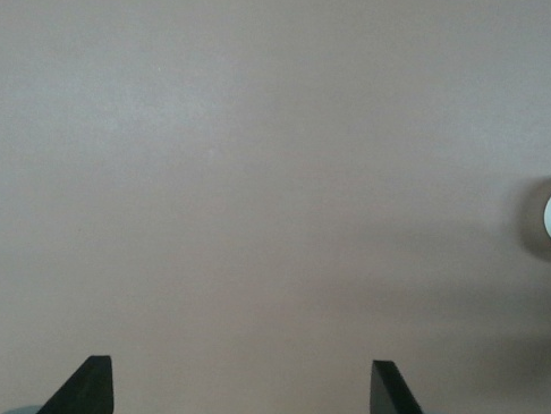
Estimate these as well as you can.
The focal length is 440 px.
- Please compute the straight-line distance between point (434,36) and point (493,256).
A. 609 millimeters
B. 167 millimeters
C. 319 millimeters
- C
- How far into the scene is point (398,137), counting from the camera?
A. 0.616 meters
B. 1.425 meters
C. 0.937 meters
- A
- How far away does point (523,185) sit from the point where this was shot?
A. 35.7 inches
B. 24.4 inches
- B
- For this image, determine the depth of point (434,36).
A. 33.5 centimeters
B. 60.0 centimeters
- B
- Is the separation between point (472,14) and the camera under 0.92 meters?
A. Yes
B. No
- A
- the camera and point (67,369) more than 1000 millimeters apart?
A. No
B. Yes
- A
